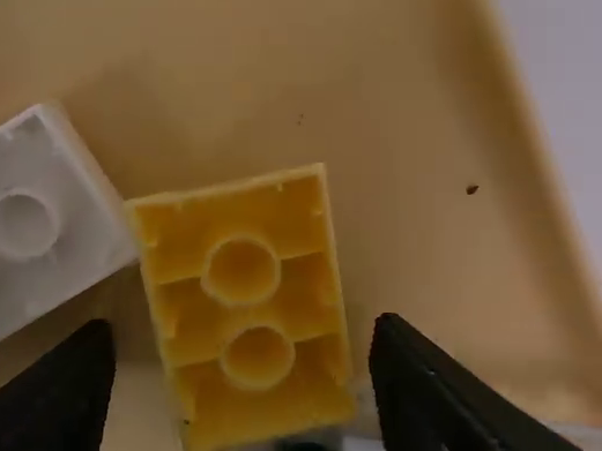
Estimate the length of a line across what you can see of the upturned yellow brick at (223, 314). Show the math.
True span ≈ 3.4 cm
Opposite edges: (155, 327), (340, 292)
Span in the image = √((340 - 155)² + (327 - 292)²) = 188 px
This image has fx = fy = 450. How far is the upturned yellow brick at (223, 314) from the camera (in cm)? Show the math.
Distance = focal length · true span / span in the image = 450 · 3.4 / 188 = 8.1 cm
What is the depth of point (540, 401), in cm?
11.0
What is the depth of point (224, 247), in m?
0.08
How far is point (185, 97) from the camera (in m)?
0.09
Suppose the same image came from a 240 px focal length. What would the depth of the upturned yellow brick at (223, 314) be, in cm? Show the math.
Distance = focal length · true span / span in the image = 240 · 3.4 / 188 = 4.3 cm
